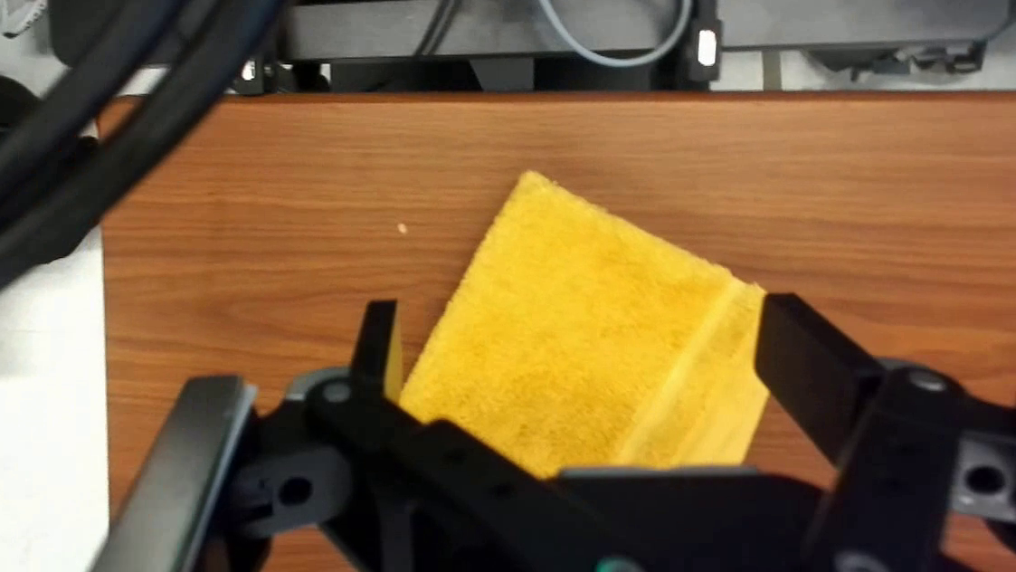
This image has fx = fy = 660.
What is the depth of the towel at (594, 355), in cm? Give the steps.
Real size ~ 18.4 cm
Endpoints: (458, 286), (752, 435)
Apparent size = sqrt((752 - 458)**2 + (435 - 286)**2) = 330 px
Distance = focal length * real size / apparent size = 660 * 18.4 / 330 = 36.8 cm
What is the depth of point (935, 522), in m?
0.077
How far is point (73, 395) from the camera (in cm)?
133.0
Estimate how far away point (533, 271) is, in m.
0.373
